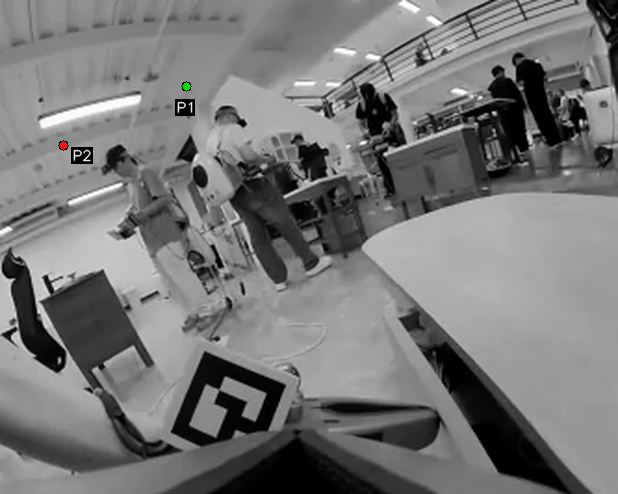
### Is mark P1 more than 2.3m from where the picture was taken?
Yes.

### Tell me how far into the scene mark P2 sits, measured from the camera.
3.07m.

